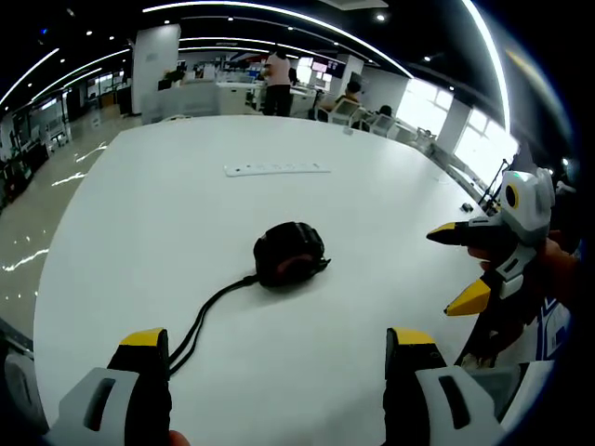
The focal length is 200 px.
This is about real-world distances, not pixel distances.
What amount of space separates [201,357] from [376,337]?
9.24 inches

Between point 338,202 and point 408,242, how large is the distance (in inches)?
7.75

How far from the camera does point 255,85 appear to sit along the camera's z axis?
2.615 meters

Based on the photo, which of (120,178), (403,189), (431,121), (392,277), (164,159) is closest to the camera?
(392,277)

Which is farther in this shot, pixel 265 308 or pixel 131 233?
pixel 131 233

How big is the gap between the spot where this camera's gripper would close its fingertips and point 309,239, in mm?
128

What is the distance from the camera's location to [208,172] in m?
0.430

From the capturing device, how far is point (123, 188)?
13.28 inches

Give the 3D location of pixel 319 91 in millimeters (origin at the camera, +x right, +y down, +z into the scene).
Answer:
(614, -2691, 2923)

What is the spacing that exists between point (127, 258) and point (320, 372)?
1.049 ft

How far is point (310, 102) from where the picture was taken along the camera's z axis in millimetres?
2979

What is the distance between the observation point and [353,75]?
10.017ft

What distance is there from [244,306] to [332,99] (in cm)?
368.5

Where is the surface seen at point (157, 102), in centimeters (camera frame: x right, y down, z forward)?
(-64.8, -67.2, 66.4)

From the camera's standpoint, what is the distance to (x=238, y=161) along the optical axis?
0.489 m

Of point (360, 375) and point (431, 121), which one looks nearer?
point (360, 375)

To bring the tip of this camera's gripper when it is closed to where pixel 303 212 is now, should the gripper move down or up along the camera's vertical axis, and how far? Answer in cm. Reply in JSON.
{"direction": "up", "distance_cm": 10.6}

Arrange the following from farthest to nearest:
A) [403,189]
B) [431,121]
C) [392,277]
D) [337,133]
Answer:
[431,121] > [337,133] > [403,189] > [392,277]

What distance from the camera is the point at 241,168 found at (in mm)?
462

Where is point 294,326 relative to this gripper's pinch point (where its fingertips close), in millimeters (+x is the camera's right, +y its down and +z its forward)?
(6, 57, 117)

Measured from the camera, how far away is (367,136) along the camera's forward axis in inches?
44.31

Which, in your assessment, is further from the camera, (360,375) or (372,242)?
(372,242)

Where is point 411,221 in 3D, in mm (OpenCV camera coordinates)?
(352, -41, 476)

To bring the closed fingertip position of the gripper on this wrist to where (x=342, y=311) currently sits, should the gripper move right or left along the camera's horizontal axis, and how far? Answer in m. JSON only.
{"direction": "right", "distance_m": 0.076}

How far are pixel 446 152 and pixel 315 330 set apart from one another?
528.4 cm

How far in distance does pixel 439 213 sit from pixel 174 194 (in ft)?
2.765

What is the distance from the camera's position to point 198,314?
212 mm
